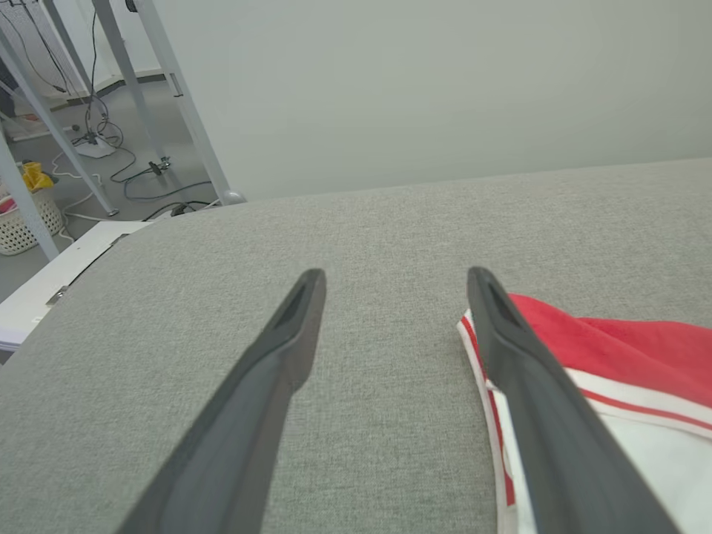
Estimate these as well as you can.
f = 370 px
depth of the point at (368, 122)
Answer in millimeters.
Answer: 585 mm
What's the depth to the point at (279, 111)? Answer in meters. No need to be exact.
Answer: 0.59 m
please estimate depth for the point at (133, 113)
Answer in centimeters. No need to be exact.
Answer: 222 cm
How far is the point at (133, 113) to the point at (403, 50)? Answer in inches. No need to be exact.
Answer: 90 in
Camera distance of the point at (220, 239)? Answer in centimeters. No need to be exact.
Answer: 37 cm
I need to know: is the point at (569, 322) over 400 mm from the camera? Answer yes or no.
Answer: no
